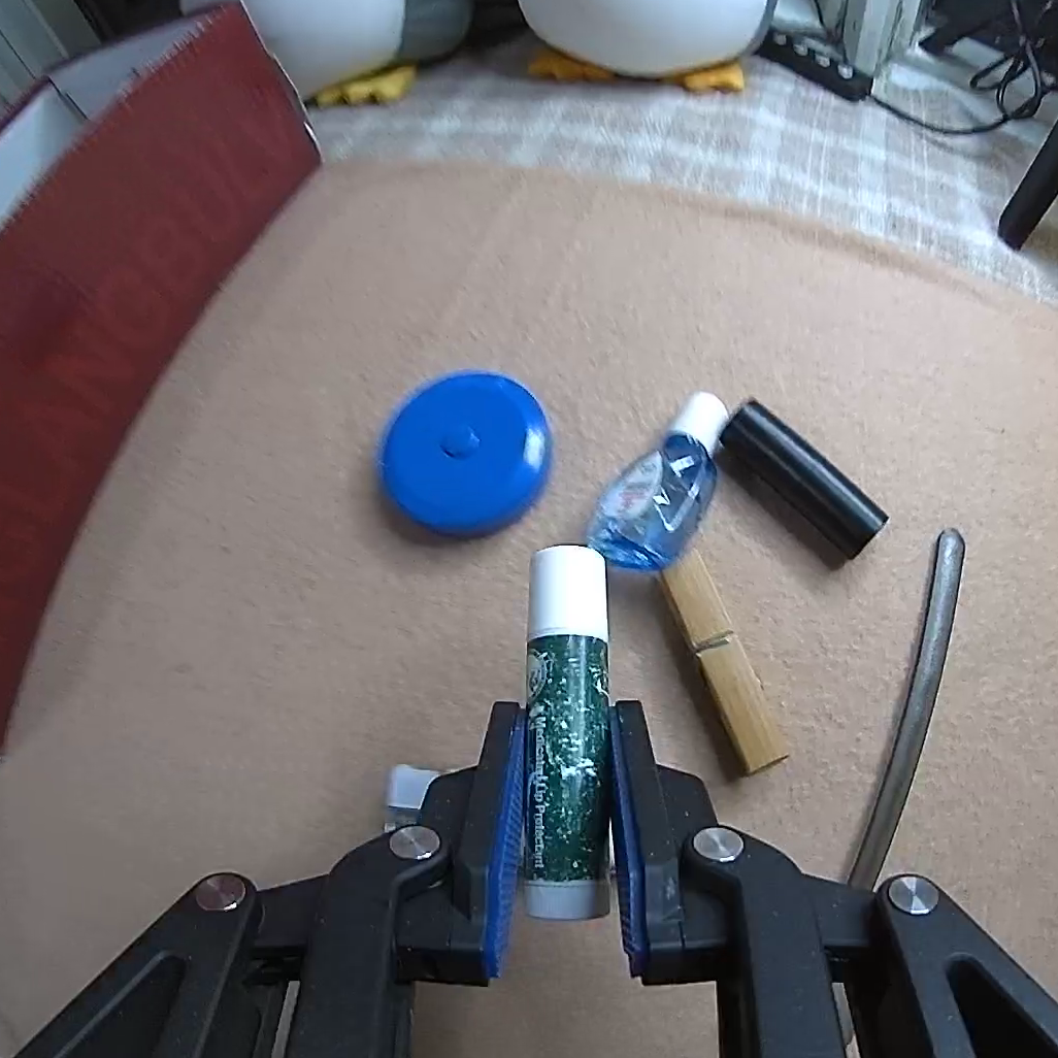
**How wide does the blue disc measure, in metres?**
0.051 metres.

**Find the depth of the small blue bottle. (in metres)**
0.153 metres.

